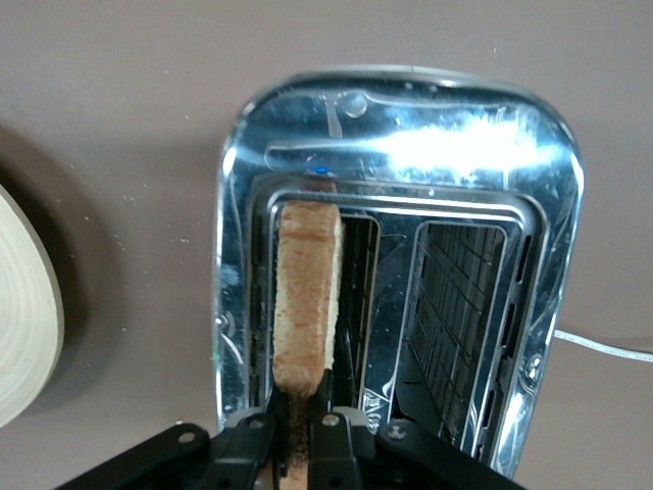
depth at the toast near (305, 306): 135 mm.
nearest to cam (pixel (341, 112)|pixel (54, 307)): Pixel (341, 112).
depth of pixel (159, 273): 359 mm.
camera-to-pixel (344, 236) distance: 201 mm.
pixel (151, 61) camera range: 307 mm.
